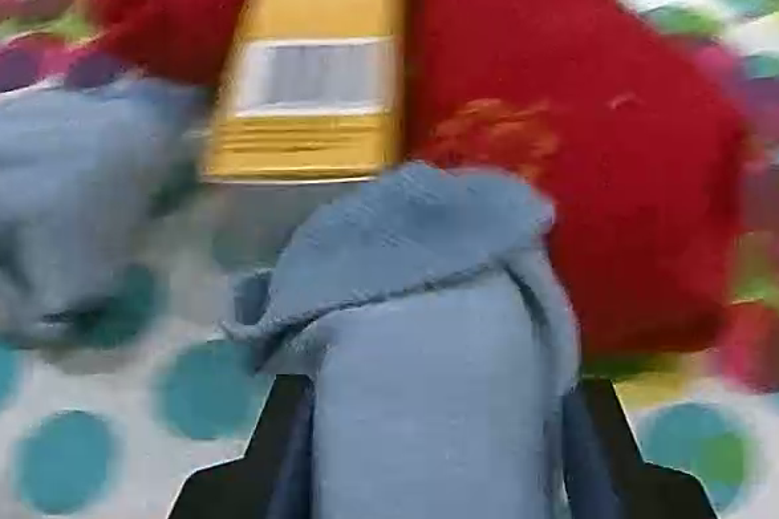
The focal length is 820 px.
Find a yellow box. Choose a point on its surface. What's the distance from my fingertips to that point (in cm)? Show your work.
Where the fingertips would meet: pixel (450, 418), depth ~ 12.9 cm
Yellow box: pixel (309, 102), depth ~ 14.3 cm
Forward = object depth - fingertip depth = 14.3 - 12.9 = 1.4 cm
Right of the fingertips ~ -2.5 cm
Down from the fingertips ~ -5.3 cm
Distance = sqrt(forward**2 + right**2 + down**2) = sqrt(1.4**2 + (-2.5)**2 + (-5.3)**2) = 6.0 cm
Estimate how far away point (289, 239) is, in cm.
14.1
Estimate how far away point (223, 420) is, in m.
0.156
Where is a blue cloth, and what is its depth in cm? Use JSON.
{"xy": [420, 307], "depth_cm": 11.5}
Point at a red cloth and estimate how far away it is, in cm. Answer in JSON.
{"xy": [538, 78], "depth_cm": 14.7}
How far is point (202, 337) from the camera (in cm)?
16.9
